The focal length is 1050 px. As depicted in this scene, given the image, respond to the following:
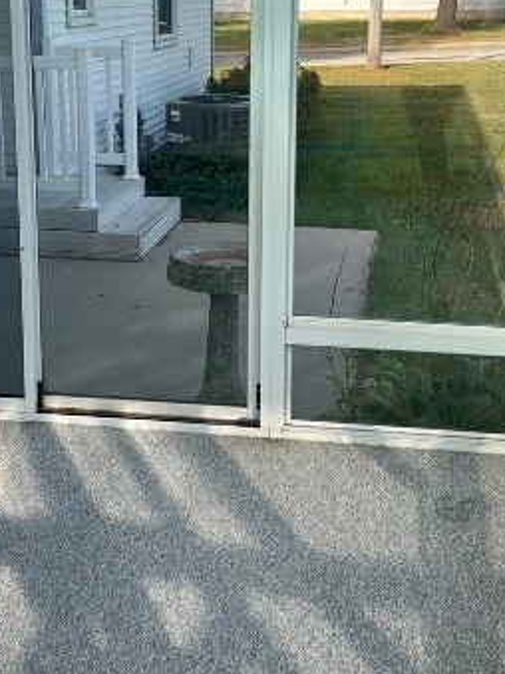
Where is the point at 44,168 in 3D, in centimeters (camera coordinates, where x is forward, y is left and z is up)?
(480, 97, 79)

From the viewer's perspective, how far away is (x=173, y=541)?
3.04 m

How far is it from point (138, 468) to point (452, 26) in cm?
174

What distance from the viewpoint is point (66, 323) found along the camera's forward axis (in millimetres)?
3900

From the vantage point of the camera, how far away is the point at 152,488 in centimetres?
334

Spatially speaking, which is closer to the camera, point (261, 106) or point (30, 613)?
point (30, 613)

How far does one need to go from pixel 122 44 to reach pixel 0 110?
3.84ft

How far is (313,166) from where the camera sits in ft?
11.4

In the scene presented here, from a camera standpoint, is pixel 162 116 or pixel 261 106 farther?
pixel 162 116

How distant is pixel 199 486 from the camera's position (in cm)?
336

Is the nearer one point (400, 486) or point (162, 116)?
point (400, 486)

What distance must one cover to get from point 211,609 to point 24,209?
1579 mm

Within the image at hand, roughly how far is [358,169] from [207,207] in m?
0.54

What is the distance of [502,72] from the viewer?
3.33 meters

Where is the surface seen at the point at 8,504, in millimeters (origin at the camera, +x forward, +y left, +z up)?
(3221, 738, -500)

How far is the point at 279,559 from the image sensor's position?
116 inches

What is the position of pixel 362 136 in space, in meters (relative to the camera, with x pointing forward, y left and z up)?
(3.44, -0.37, 0.67)

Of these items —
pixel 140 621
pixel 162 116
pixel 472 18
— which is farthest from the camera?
pixel 162 116

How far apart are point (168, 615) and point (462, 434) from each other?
4.55ft

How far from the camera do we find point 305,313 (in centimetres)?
361

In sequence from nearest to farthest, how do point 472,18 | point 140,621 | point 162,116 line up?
point 140,621 → point 472,18 → point 162,116

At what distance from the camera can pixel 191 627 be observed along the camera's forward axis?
8.69 ft

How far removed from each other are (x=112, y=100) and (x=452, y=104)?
6.20ft
